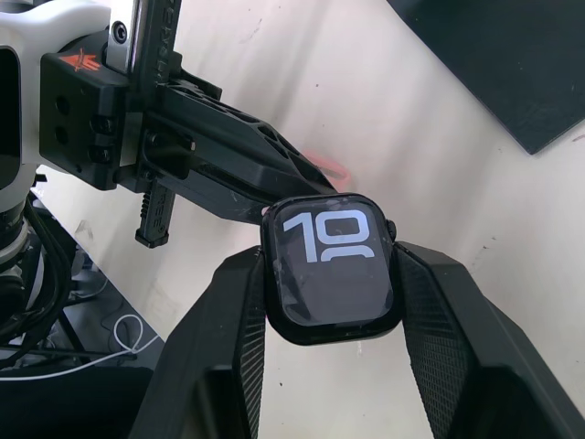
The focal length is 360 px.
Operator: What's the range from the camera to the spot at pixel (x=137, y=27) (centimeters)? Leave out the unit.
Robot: 10.8
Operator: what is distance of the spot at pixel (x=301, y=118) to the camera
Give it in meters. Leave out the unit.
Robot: 0.212
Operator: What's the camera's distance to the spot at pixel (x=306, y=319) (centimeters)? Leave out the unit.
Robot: 8.4
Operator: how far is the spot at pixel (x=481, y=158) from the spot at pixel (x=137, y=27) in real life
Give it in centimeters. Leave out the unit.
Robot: 13.7
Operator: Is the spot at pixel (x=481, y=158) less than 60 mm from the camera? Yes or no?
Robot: No
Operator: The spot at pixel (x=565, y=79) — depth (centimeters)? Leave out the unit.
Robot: 13.3
